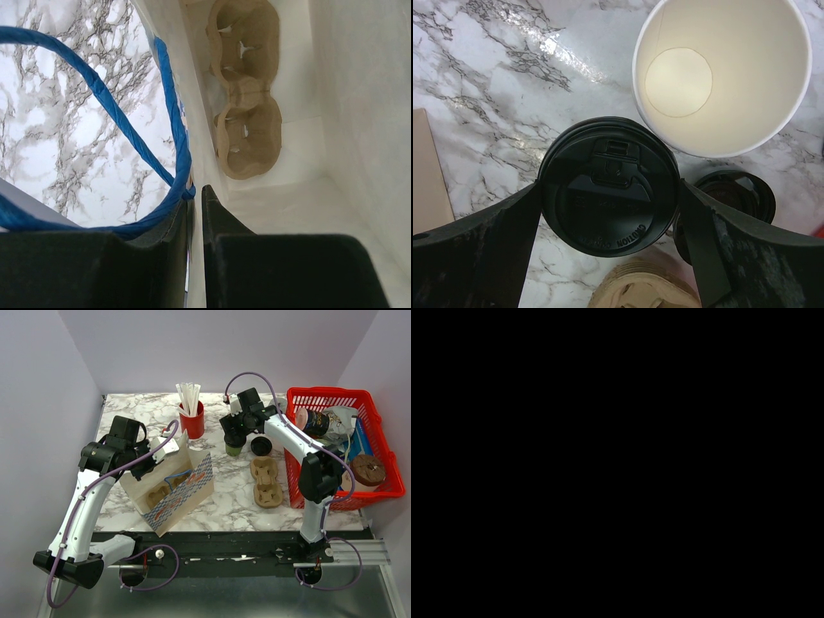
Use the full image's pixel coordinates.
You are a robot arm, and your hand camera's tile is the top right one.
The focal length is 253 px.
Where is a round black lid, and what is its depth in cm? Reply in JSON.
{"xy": [606, 218], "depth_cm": 15.3}
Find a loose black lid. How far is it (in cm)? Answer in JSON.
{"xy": [732, 200], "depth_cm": 25.6}
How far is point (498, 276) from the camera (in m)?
0.096
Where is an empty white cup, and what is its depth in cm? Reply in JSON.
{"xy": [721, 71], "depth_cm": 19.9}
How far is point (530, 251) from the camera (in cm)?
13.0
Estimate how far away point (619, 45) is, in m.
0.240
